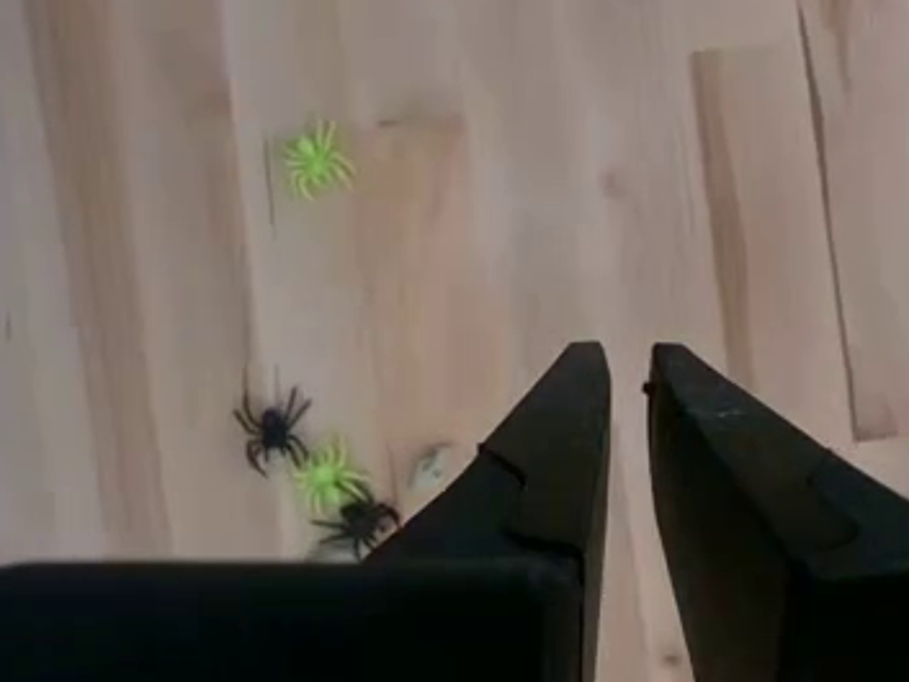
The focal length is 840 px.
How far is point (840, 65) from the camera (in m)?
0.32
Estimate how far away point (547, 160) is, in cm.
32.0
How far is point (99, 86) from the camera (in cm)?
32.3
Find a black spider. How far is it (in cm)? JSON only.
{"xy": [366, 513], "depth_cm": 31.8}
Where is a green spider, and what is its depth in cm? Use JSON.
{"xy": [320, 168], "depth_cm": 32.1}
